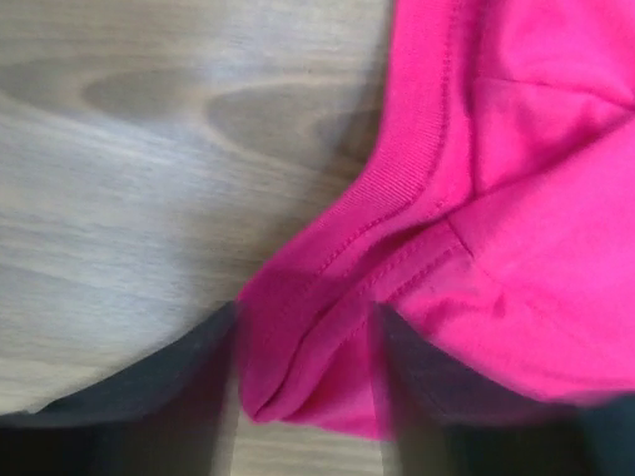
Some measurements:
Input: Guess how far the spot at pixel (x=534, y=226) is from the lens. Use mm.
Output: Roughly 150 millimetres from the viewpoint.
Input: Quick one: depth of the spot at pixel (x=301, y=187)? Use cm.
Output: Around 15.9 centimetres.
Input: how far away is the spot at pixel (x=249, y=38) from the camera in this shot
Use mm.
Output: Estimated at 148 millimetres.
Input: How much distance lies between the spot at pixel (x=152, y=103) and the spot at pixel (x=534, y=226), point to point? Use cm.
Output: About 12.2 centimetres.
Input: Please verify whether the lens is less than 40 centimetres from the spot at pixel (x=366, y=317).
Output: yes
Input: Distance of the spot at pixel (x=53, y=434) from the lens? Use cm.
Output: Estimated at 4.7 centimetres.
